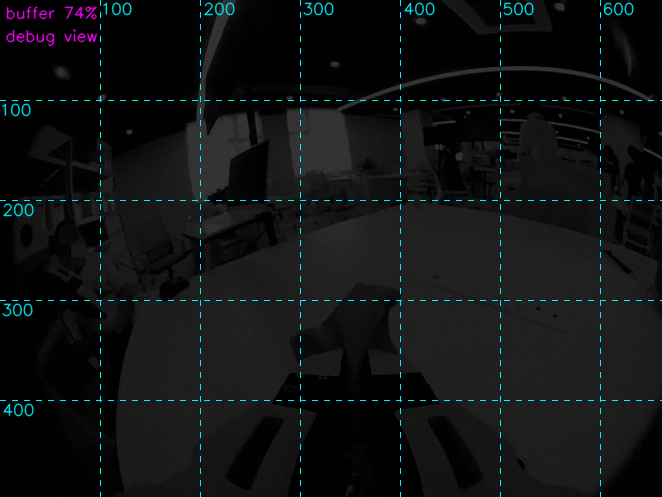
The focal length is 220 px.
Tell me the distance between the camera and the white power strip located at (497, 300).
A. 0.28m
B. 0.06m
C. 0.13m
A.
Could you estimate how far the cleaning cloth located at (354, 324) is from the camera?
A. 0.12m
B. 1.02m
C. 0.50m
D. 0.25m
A.
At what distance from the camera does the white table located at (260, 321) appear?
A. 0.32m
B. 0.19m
A.
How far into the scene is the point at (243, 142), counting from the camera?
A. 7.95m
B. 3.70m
B.
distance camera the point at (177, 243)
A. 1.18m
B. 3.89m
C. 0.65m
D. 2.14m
D.
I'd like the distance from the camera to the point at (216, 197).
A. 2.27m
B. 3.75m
A.
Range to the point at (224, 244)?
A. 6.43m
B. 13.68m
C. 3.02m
C.
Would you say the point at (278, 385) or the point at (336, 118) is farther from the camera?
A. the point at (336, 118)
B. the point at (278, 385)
A.
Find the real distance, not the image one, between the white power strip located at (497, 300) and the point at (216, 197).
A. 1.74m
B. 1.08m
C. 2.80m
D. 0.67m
C.
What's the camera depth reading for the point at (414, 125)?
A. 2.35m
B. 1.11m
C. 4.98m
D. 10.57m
C.
